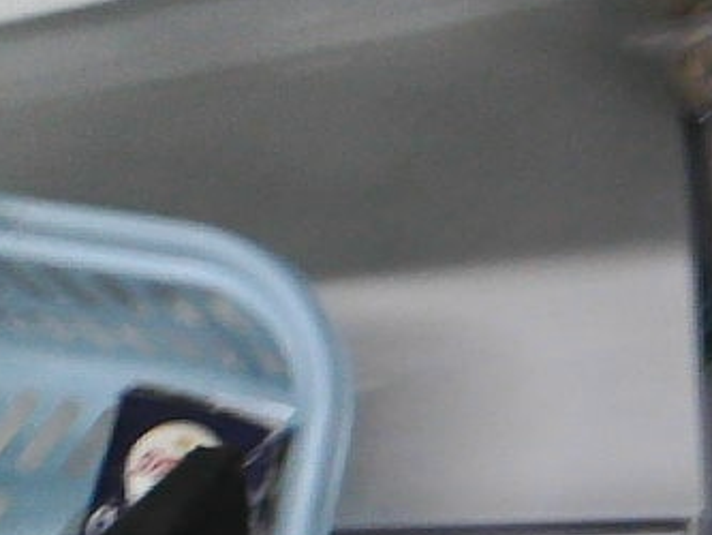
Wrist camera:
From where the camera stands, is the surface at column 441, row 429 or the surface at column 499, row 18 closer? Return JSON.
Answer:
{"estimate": "surface at column 441, row 429"}
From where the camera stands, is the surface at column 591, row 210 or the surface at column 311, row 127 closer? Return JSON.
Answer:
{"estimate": "surface at column 591, row 210"}
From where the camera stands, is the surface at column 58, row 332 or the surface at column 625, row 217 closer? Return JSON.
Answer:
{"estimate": "surface at column 58, row 332"}
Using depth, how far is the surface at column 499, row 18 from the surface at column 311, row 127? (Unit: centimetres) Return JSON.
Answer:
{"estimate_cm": 13.1}
